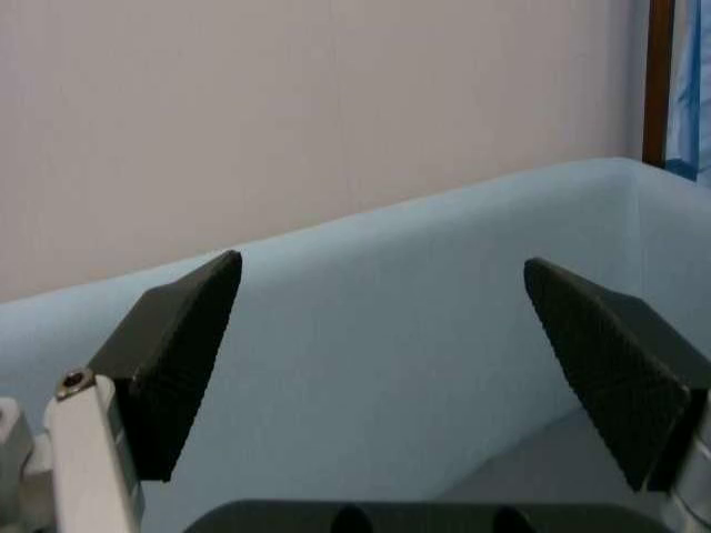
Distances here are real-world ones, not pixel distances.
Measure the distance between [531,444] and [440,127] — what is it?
49.0 cm

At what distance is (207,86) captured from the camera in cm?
56.1

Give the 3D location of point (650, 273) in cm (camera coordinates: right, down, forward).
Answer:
(60.9, 0.8, 73.1)

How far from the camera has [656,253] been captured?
717 mm

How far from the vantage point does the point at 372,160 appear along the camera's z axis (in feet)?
2.24

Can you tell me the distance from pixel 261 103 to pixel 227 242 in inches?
7.18

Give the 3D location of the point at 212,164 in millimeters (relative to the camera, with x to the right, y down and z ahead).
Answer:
(-226, -125, 579)

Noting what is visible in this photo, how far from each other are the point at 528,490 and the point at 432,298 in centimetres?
28.1

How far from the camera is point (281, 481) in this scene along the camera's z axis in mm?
543

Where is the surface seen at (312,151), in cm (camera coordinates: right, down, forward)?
(-7.1, -15.5, 63.8)

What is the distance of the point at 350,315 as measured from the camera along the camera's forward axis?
0.56m

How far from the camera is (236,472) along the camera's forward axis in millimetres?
516

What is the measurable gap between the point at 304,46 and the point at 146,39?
23.9 cm

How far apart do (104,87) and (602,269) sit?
0.91m

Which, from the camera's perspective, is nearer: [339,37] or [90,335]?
[90,335]

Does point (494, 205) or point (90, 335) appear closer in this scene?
point (90, 335)

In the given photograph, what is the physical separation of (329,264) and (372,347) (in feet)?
0.41

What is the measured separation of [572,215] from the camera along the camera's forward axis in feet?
2.26

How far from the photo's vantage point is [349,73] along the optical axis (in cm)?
64.4

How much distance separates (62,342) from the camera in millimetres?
416
